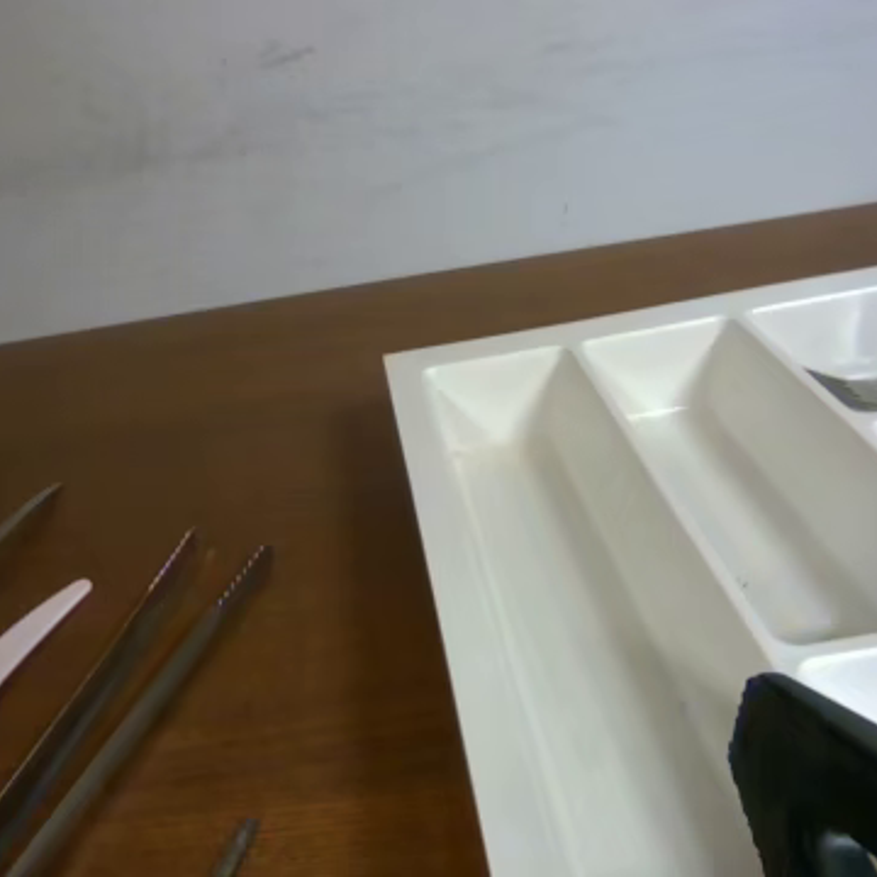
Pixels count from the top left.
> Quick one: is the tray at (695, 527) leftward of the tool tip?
nope
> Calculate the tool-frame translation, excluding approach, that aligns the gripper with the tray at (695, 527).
11.6 centimeters to the right, 7.7 centimeters down
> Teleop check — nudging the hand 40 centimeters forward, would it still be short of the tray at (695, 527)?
nope
